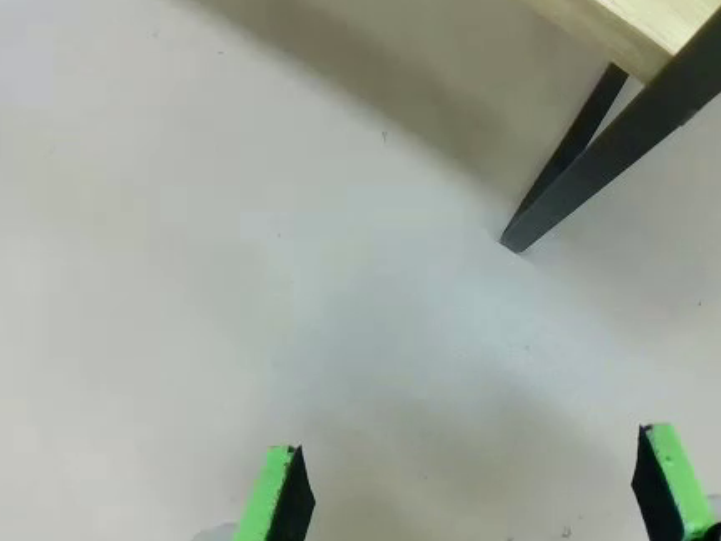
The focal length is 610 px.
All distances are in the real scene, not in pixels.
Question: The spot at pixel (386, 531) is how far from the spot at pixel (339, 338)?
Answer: About 7.9cm

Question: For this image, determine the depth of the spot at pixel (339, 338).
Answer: About 23.5cm

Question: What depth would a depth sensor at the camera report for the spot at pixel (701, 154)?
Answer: About 24.2cm

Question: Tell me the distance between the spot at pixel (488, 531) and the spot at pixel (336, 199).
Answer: About 14.6cm

